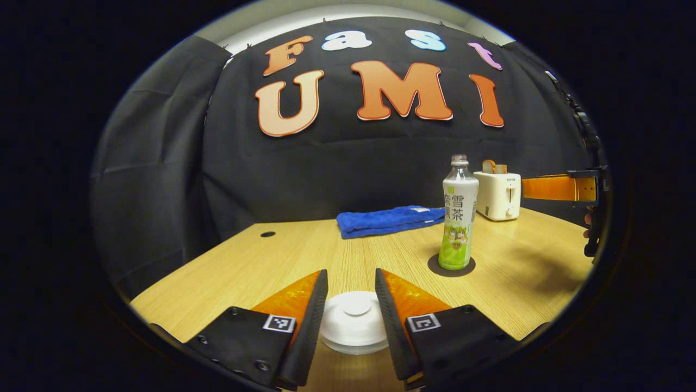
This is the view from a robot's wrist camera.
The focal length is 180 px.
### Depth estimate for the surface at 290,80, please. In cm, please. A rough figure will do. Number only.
58

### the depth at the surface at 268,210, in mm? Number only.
721

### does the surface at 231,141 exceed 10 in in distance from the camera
yes

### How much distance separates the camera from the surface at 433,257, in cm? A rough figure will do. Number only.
33

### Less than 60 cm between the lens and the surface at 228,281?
yes

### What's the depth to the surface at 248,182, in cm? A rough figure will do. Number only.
69

